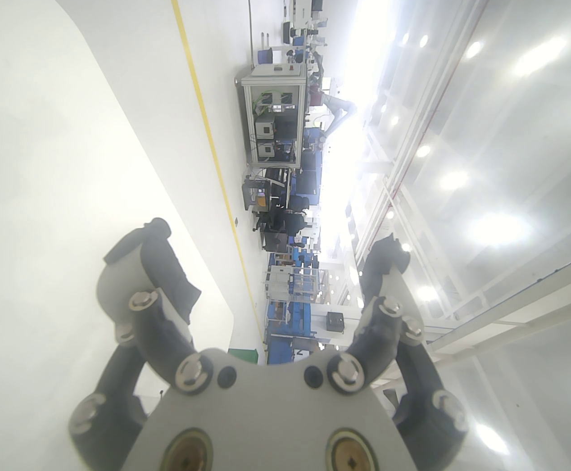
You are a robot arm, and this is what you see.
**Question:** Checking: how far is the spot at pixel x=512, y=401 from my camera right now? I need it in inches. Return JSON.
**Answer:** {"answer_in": 194.4}

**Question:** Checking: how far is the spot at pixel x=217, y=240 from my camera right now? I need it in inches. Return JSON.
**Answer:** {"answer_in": 92.8}

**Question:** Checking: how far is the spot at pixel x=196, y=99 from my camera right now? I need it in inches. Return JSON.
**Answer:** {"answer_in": 66.2}

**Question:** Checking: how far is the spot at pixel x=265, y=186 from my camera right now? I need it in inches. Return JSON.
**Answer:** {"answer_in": 125.5}

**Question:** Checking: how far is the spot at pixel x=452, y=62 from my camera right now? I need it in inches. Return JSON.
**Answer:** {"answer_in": 240.2}

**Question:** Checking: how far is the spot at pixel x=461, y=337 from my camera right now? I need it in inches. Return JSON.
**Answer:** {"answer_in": 214.0}

